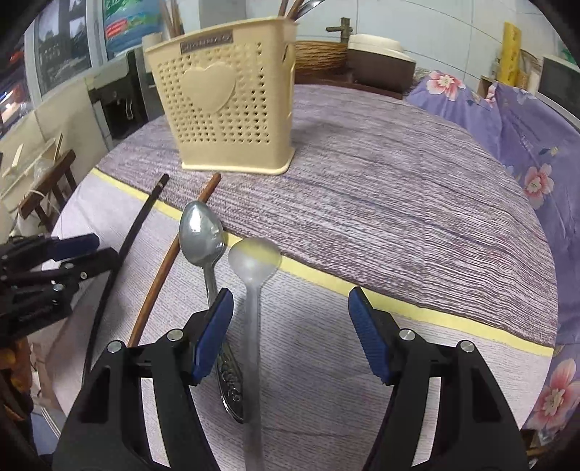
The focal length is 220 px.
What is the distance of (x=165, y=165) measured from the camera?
0.252m

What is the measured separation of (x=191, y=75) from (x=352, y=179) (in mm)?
188

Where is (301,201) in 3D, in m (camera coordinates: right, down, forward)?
(0.009, -0.028, 0.197)

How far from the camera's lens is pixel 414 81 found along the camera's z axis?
0.547m

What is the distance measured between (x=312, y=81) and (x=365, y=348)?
773mm

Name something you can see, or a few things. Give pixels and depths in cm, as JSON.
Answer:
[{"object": "black chopstick", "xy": [141, 213], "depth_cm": 18.8}, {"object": "pale matte spoon", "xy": [254, 257], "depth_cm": 15.7}, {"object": "beige perforated utensil holder", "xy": [225, 108], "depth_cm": 17.5}, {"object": "shiny metal spoon", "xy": [201, 232], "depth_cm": 15.2}, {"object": "brown chopstick", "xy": [170, 261], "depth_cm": 15.3}]

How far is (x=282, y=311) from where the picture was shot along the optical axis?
5.18 inches

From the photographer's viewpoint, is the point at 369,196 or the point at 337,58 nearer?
the point at 369,196

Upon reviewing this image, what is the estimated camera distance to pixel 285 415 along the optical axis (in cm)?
8.9

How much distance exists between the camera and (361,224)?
177mm

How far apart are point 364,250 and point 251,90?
16.0 centimetres

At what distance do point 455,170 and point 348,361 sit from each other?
283 millimetres

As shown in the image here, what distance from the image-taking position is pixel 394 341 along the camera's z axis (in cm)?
7.0

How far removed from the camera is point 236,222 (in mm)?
181

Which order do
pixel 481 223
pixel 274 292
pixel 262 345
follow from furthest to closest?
pixel 481 223 → pixel 274 292 → pixel 262 345

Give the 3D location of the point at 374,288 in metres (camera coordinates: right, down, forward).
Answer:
(0.056, 0.037, 0.139)

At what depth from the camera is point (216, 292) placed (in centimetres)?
13.9

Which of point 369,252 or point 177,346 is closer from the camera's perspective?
point 177,346
